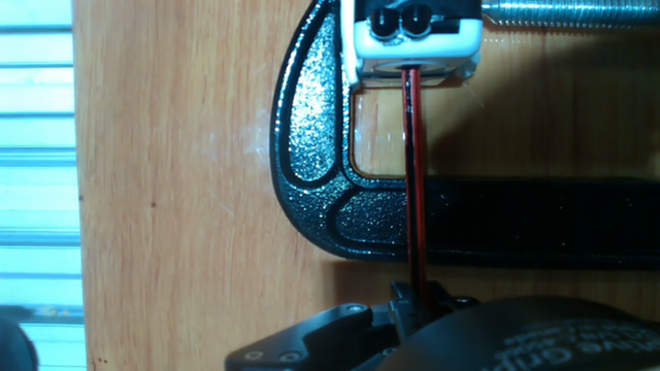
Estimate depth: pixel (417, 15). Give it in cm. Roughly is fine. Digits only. 16
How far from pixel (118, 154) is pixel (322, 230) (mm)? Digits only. 120
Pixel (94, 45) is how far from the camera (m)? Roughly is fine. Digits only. 0.25
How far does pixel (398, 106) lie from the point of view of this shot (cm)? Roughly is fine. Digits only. 24
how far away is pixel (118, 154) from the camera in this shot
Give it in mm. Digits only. 255
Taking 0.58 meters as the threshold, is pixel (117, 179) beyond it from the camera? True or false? false
